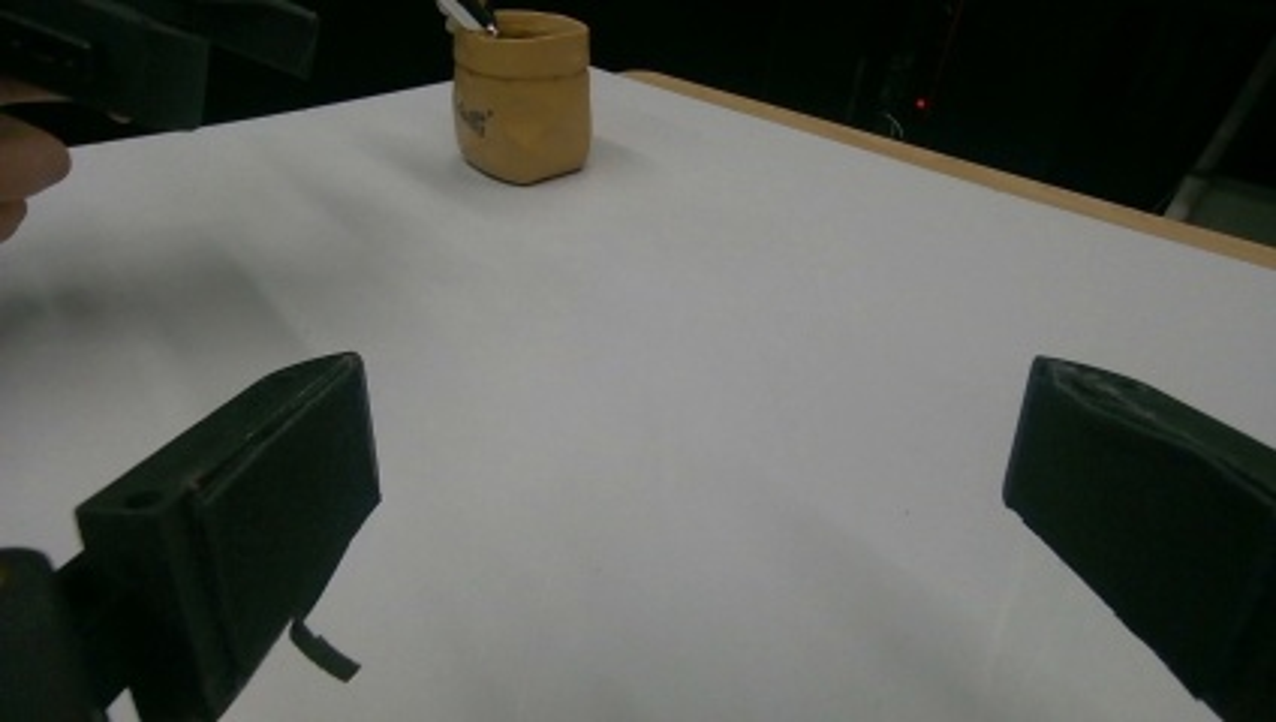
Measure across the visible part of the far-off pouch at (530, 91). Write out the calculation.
Real size ≈ 7.5 cm
Edges: (453, 94), (588, 89)
Size in pixels = √((588 - 453)² + (94 - 89)²) = 135 px
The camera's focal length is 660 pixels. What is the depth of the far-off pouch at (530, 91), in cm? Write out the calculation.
Distance = focal length × real size / size in pixels = 660 × 7.5 / 135 = 36.7 cm
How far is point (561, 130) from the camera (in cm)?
36.2
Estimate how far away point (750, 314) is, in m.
0.27
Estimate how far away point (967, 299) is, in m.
0.28
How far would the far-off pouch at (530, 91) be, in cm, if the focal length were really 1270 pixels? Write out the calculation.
Distance = focal length × real size / size in pixels = 1270 × 7.5 / 135 = 70.6 cm
